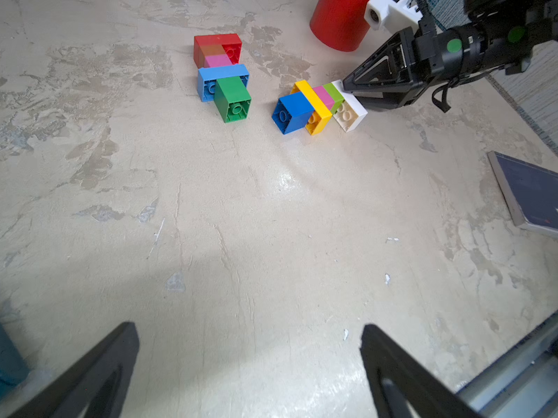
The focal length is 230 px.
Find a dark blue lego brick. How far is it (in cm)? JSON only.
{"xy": [294, 109], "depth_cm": 29.1}
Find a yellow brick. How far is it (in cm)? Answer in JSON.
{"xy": [322, 115], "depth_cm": 29.8}
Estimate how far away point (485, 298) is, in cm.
27.6
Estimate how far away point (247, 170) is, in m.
0.275
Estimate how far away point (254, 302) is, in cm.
21.6
